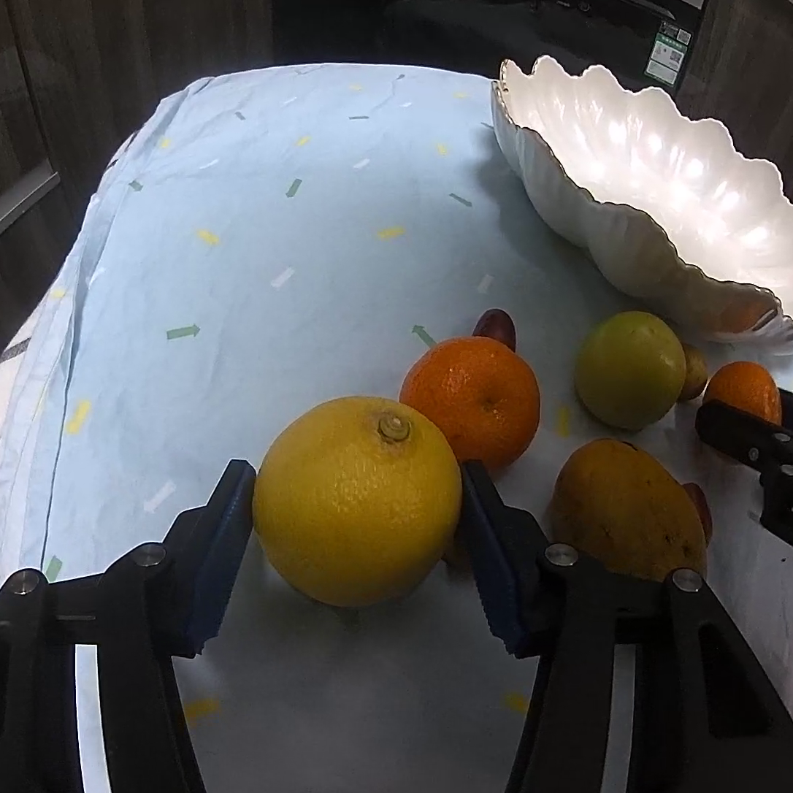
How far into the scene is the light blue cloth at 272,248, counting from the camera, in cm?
20.8

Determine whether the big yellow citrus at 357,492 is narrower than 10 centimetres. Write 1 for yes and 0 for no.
1

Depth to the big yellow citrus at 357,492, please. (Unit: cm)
8.4

